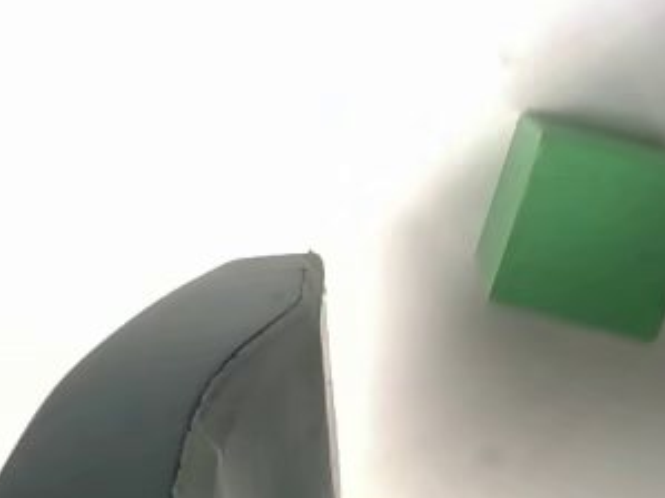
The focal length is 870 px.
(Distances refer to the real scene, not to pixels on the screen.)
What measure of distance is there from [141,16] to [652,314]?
14.6 centimetres

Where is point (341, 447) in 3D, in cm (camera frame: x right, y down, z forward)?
(0.3, 6.0, 25.7)

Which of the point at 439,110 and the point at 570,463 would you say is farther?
the point at 570,463

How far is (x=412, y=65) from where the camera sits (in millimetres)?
227

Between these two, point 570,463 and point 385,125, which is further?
point 570,463

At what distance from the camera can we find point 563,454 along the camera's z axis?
25.1 cm

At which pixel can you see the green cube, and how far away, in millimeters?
(599, 227), 194 millimeters

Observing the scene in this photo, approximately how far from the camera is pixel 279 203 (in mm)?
239

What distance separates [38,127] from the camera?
9.42 inches

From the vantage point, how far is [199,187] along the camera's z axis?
9.44 inches

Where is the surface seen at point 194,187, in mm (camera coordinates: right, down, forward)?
(-38, -16, 240)

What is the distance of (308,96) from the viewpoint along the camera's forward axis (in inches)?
9.10

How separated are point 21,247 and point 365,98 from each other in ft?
0.350

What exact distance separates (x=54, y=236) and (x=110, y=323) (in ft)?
0.096

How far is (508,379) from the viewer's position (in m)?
0.247

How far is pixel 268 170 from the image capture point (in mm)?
237

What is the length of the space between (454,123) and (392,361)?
68 mm
